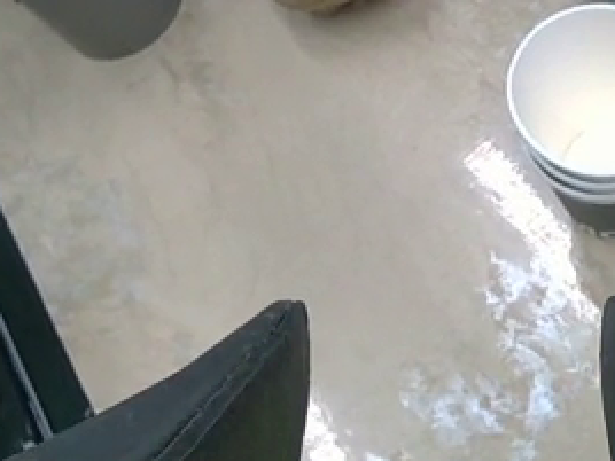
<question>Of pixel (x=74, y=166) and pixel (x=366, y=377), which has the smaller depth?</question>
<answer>pixel (x=366, y=377)</answer>
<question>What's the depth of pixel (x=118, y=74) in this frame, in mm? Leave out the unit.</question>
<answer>714</answer>
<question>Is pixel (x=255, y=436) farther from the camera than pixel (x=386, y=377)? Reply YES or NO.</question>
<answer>NO</answer>
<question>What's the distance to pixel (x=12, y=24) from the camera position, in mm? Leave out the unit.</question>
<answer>777</answer>
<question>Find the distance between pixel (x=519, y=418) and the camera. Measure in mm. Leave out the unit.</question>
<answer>509</answer>
